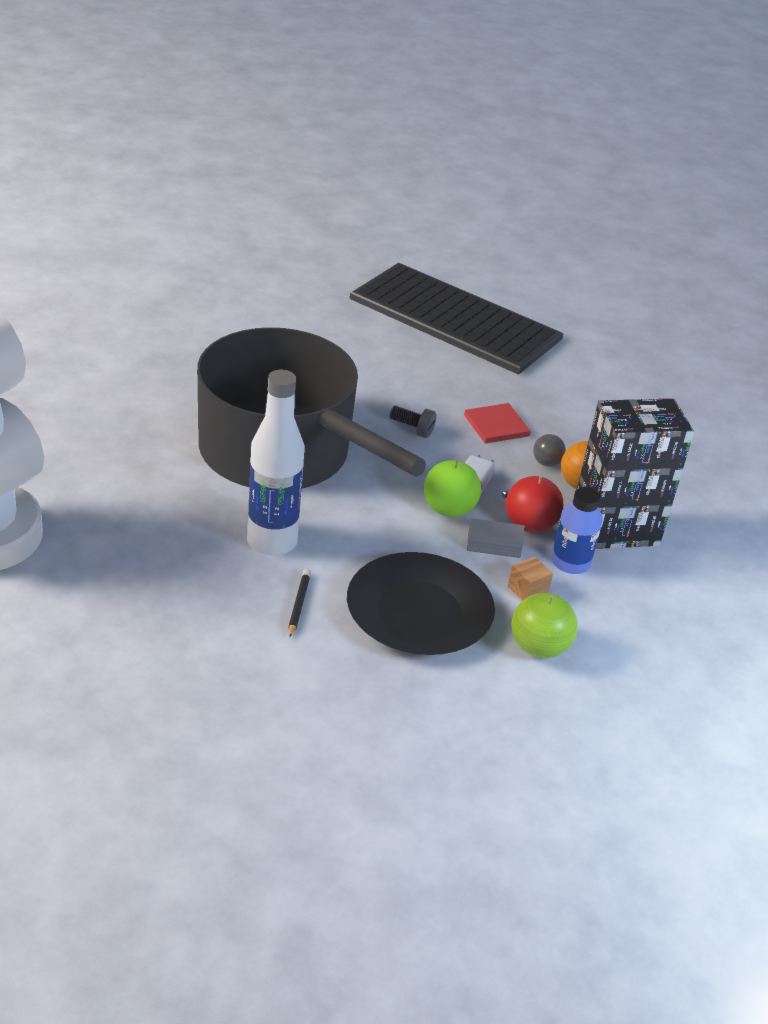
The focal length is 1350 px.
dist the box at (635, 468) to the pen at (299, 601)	42 centimeters
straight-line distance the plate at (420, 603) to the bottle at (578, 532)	20 centimeters
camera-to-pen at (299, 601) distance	151 centimeters
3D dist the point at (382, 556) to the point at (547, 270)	80 centimeters
